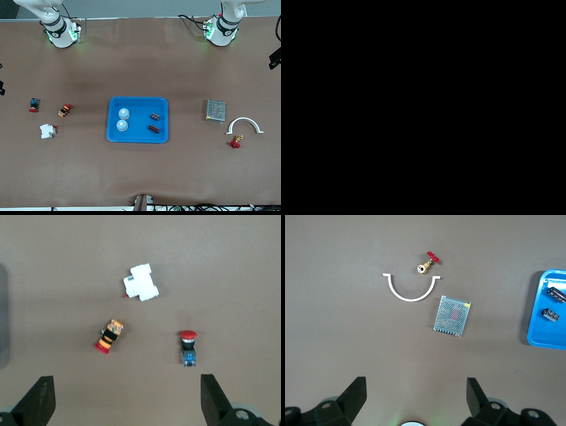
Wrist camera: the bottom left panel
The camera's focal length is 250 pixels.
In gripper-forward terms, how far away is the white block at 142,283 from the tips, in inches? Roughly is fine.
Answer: 16 inches
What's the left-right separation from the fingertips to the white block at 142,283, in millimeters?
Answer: 12 millimeters to the right
